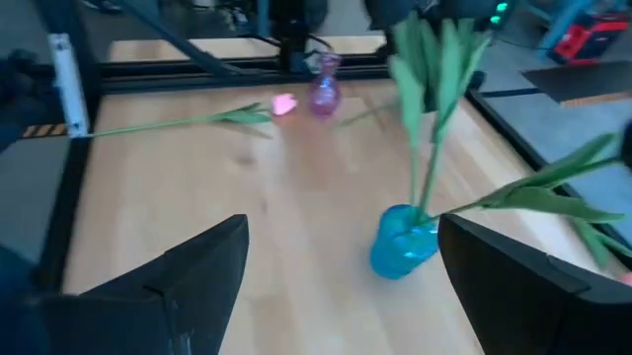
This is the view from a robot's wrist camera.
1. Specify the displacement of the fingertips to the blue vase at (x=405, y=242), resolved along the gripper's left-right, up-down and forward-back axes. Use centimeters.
Right: 8.6 cm, down: 13.2 cm and forward: 20.5 cm
